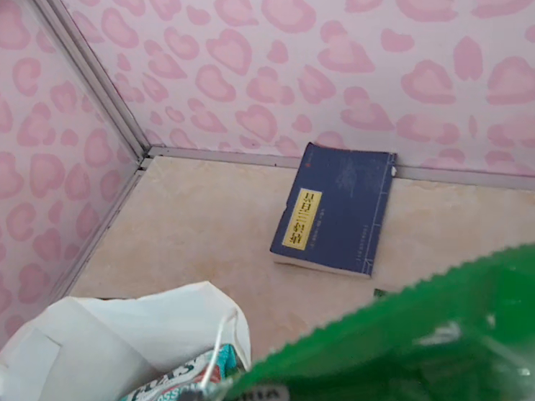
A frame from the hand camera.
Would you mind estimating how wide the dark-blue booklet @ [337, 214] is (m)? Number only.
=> 0.129
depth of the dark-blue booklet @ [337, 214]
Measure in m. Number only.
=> 0.648
